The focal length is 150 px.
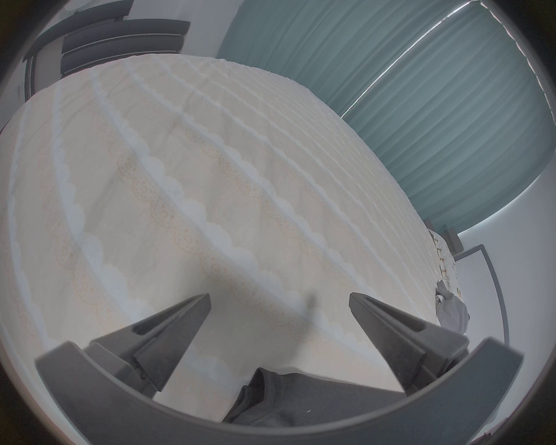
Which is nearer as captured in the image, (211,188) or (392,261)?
(211,188)

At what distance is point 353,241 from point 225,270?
0.596ft

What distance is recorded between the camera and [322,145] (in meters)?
0.325

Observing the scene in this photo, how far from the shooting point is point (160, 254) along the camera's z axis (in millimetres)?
85

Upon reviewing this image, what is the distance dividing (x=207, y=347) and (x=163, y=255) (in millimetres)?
67

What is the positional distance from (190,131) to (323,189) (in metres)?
0.198

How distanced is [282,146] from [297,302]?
0.218m

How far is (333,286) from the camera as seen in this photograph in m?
0.151

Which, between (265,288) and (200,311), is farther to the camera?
(265,288)

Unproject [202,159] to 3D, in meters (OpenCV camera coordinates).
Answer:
(-0.075, -0.063, 0.136)

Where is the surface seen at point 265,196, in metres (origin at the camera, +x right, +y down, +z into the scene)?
(-0.013, -0.027, 0.158)

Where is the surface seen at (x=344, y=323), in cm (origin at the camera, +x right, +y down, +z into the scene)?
(7.0, 10.7, 13.5)

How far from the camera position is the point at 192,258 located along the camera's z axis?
9.6cm

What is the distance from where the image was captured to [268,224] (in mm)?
144

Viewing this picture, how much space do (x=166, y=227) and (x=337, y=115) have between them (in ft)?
3.611

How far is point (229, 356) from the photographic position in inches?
3.08

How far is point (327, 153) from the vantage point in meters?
0.315

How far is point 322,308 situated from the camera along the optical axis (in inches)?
5.16

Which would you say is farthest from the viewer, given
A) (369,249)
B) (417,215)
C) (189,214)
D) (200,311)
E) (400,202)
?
(417,215)

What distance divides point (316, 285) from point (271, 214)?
8.3cm

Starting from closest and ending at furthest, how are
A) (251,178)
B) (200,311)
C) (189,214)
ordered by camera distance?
1. (200,311)
2. (189,214)
3. (251,178)

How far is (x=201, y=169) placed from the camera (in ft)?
0.427

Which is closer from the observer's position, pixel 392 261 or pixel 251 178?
pixel 251 178
